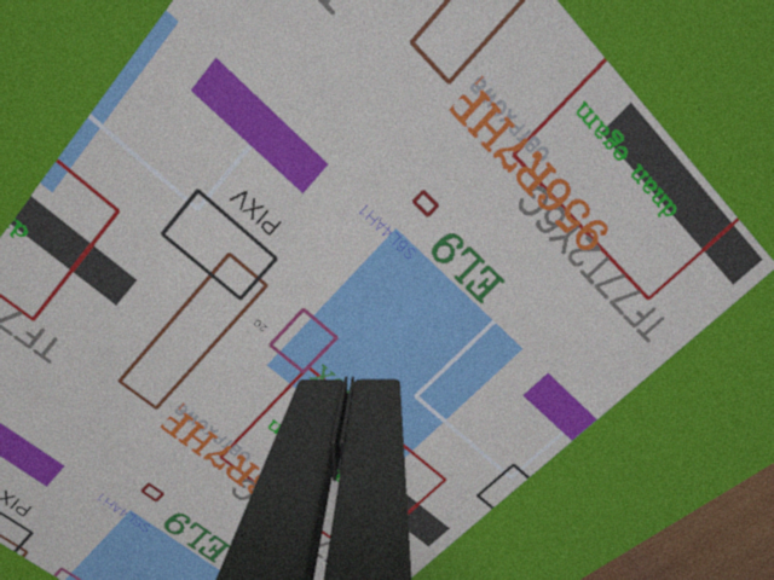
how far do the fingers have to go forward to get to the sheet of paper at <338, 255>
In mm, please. 51 mm
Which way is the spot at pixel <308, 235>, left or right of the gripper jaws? left
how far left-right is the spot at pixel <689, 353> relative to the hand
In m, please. right: 0.127 m
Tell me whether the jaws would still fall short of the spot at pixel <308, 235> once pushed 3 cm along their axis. yes
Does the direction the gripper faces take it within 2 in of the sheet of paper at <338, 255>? yes
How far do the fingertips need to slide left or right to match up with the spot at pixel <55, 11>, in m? left: 0.093 m
